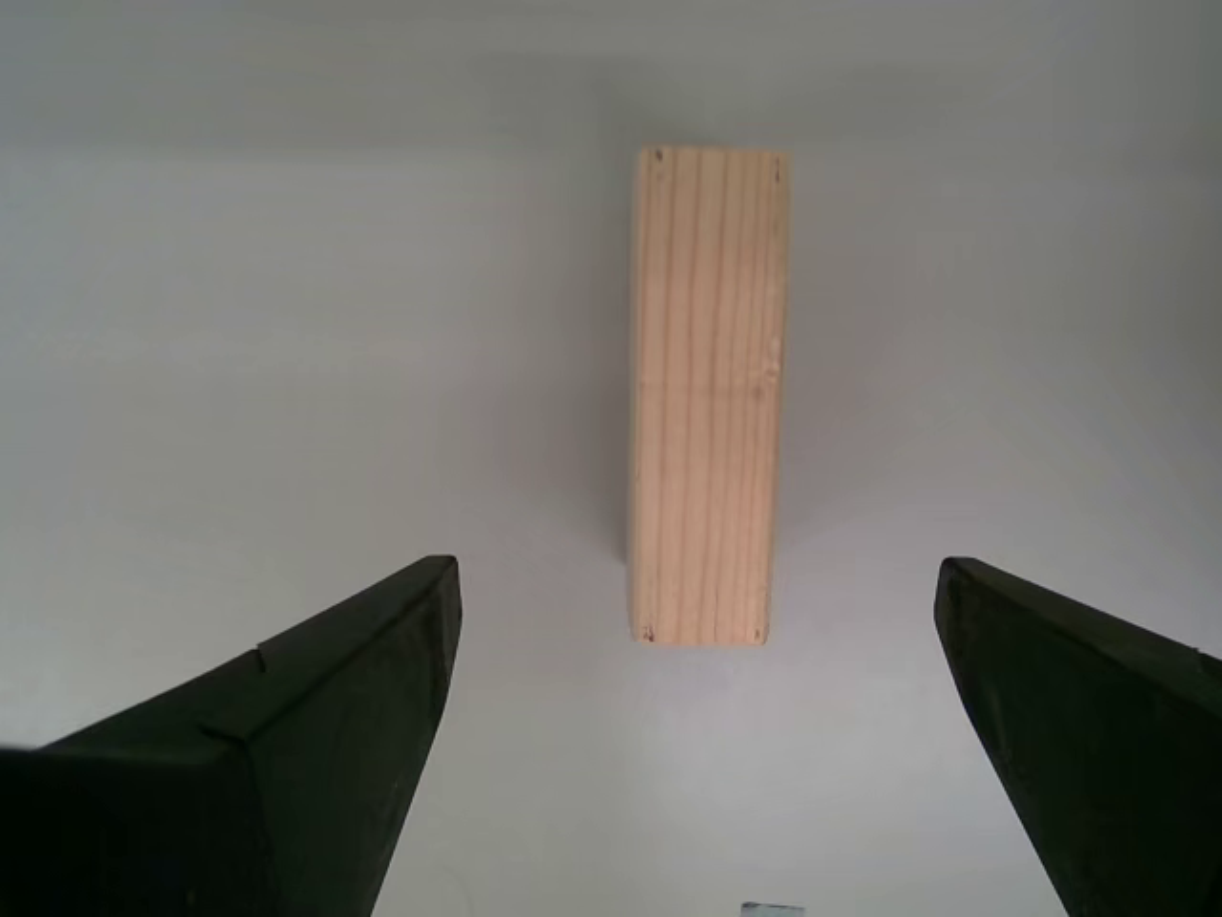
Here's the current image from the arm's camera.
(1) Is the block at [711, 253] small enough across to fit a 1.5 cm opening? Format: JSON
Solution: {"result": false}
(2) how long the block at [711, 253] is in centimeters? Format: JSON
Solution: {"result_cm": 12.3}
